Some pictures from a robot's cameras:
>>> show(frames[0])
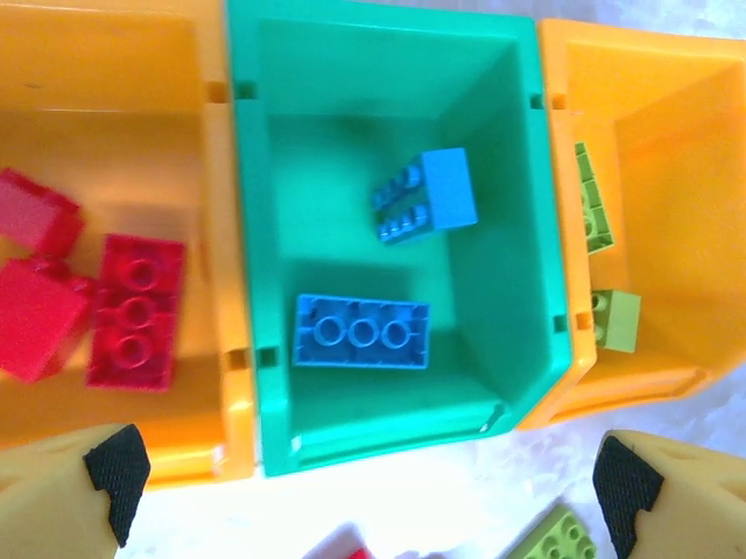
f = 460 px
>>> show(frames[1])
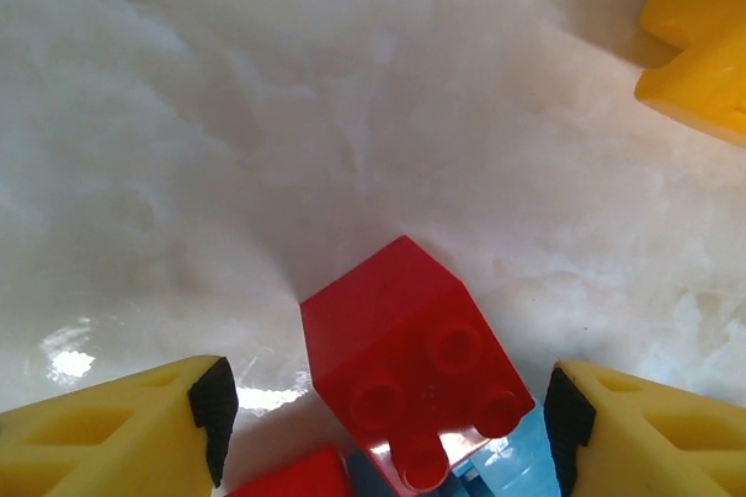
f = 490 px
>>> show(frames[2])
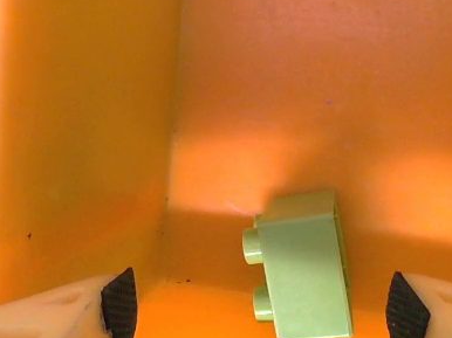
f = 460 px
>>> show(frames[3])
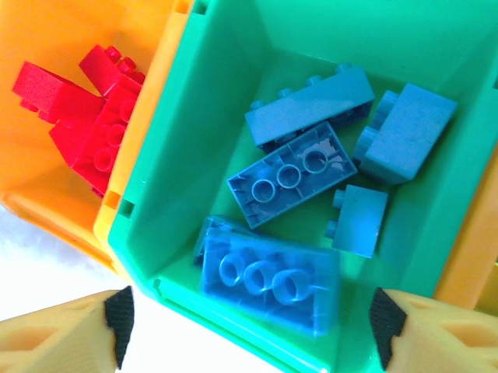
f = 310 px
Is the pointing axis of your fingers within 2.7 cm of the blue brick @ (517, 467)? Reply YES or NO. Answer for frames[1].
NO

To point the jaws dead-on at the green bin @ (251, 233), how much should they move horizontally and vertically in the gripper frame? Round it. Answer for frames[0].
4 cm to the left and 2 cm up, then it's aligned.

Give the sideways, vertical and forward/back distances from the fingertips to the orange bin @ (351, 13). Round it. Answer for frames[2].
I'd say 3 cm to the right, 4 cm up and 7 cm forward.

